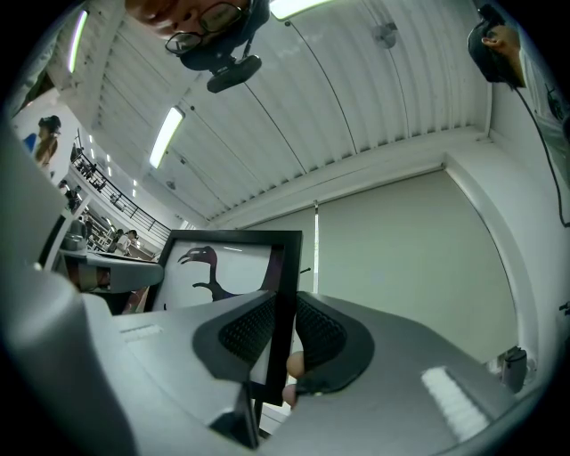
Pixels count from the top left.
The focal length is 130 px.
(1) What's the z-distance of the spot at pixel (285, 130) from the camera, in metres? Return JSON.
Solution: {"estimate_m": 1.349}
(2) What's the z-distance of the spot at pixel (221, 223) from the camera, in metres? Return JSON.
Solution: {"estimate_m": 2.775}
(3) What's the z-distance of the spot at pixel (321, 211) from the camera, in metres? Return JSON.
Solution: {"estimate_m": 1.667}
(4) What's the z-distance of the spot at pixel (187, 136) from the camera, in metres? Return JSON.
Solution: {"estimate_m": 1.418}
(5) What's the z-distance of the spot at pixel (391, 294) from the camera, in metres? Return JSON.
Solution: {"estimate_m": 0.794}
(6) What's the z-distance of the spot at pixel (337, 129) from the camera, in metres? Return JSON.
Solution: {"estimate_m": 1.258}
